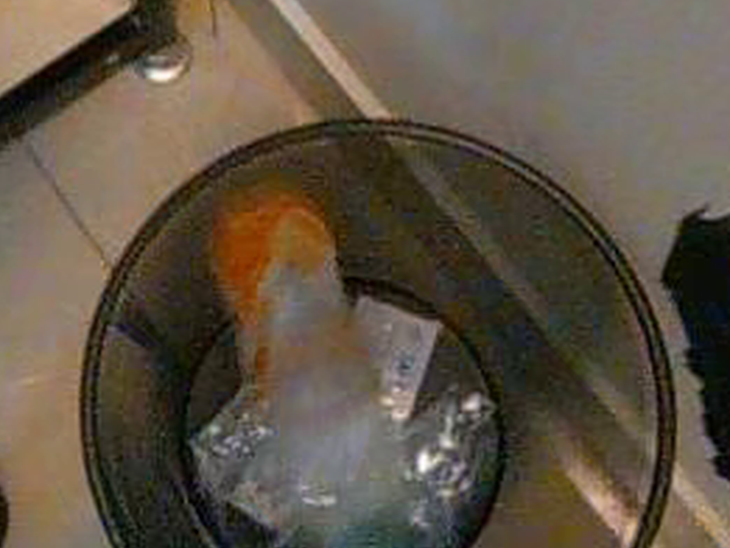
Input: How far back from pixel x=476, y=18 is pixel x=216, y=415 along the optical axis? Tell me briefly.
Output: Around 6.5 inches deeper.
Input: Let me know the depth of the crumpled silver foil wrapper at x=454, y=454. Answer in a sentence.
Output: I'd estimate 26.3 inches.
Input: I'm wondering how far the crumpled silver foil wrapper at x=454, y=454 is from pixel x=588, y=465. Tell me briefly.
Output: Best guess: 2.9 inches.
